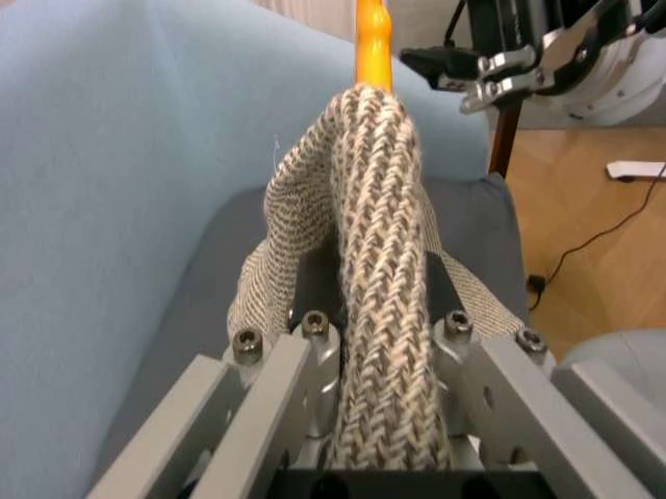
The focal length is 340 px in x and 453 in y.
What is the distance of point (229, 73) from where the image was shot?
2.066 feet

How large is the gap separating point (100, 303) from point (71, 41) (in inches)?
11.25

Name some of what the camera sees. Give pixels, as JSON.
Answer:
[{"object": "hanger", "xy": [374, 41]}, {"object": "knit garment", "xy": [380, 260]}]

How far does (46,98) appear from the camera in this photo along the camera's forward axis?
1.447 feet

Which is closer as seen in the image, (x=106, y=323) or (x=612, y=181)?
(x=106, y=323)

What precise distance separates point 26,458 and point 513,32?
61.5 centimetres

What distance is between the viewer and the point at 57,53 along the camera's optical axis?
0.457 metres

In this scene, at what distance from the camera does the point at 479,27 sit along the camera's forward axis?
0.258 metres

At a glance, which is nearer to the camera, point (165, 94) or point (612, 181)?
point (165, 94)

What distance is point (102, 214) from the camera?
51.6 centimetres

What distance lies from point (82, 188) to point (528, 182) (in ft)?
4.838

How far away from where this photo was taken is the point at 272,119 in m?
0.669

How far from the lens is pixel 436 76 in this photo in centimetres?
27.1

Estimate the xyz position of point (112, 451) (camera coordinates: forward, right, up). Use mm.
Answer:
(473, -305, -210)

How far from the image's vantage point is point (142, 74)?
59.3cm

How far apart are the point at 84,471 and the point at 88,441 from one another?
1.18 inches

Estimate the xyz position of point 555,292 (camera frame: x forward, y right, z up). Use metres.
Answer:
(1.100, 0.740, -0.098)
